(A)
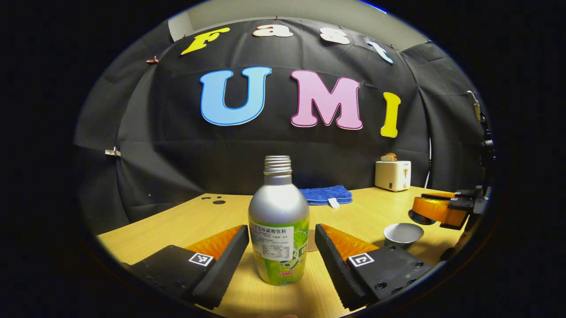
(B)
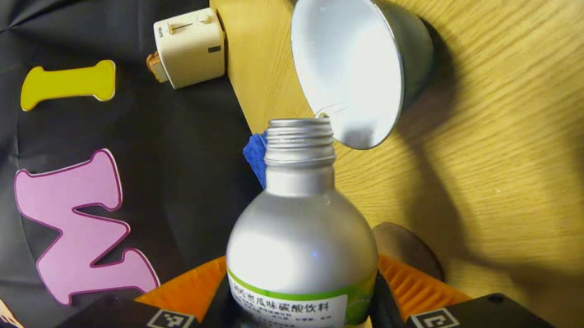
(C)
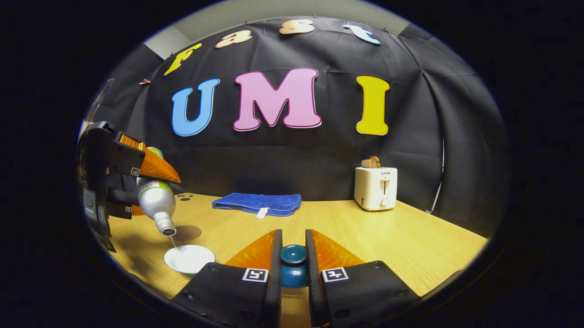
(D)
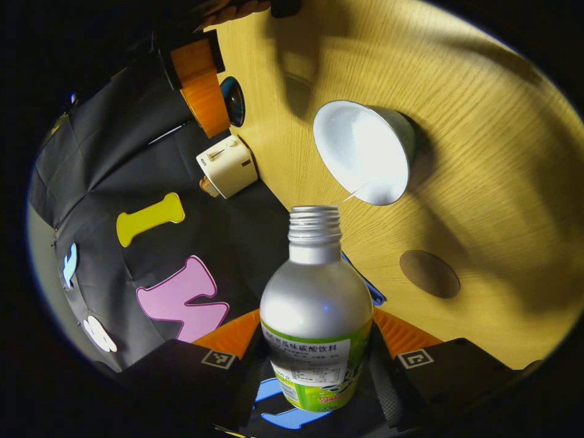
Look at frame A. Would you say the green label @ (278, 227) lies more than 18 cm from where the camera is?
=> no
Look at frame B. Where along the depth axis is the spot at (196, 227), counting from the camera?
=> The depth is 52.1 cm.
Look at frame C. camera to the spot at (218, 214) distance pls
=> Maybe 48.3 cm.
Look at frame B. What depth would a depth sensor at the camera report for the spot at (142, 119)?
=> It's about 55.4 cm away.
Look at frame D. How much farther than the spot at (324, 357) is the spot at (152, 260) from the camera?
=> It's 40.2 cm farther away.
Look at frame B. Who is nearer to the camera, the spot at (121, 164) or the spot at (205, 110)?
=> Going with the spot at (121, 164).
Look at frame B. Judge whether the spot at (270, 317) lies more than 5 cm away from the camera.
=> yes
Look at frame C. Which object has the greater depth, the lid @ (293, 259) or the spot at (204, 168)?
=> The farther one is the spot at (204, 168).
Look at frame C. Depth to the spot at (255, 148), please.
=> Approximately 62.6 cm.
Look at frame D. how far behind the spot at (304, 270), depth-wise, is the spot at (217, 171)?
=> I'd say 41.8 cm.
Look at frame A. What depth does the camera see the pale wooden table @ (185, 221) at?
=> Roughly 32.0 cm from the viewpoint.
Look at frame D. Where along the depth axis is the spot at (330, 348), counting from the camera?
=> Close to 7.4 cm.
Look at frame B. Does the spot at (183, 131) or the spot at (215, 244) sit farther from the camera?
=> The spot at (183, 131), by depth.
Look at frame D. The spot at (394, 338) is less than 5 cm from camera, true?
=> no
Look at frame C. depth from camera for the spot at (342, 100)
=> Looks like 53.7 cm.
